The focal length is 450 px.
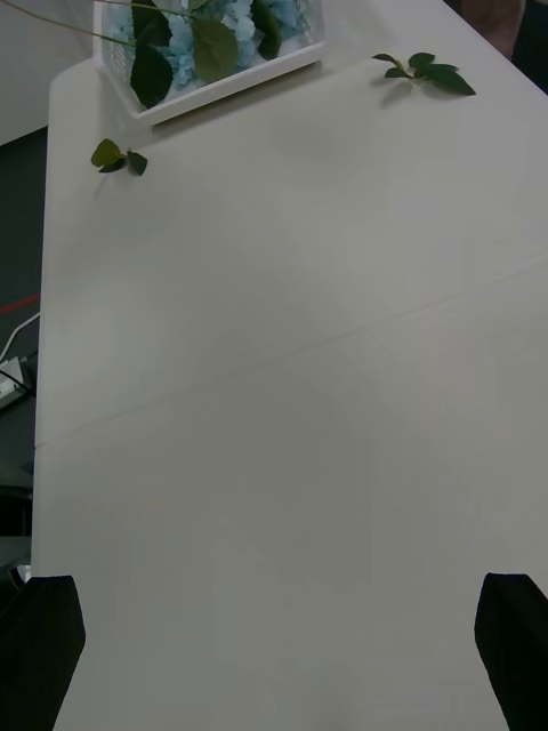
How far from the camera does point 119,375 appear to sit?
1.735ft

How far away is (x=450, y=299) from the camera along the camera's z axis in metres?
0.46

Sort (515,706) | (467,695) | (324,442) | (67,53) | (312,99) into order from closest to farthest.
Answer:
(515,706), (467,695), (324,442), (312,99), (67,53)

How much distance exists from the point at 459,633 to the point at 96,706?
0.988 feet

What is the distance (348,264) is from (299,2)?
0.54 metres

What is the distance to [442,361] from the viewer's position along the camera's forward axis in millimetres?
434

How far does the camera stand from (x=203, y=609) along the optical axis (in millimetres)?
385

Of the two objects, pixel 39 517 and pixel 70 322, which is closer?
pixel 39 517

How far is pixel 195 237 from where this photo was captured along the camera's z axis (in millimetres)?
608

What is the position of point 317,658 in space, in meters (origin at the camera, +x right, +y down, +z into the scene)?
(0.039, 0.227, 0.347)

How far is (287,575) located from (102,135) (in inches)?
31.15

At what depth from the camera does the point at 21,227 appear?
207.1cm

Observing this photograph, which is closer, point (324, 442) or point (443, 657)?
point (443, 657)

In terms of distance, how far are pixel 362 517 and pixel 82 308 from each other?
1.458 feet

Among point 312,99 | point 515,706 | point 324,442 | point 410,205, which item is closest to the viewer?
point 515,706

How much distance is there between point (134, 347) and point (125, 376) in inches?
1.51

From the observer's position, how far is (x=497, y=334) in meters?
0.43

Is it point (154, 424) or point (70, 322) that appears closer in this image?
point (154, 424)

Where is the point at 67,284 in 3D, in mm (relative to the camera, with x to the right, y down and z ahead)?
(-282, -116, 630)

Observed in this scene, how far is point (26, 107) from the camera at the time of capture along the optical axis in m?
2.28

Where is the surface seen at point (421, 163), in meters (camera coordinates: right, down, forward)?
(0.195, -0.258, 0.565)

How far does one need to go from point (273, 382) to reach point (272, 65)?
1.740 feet

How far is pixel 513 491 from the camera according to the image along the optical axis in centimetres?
36.6
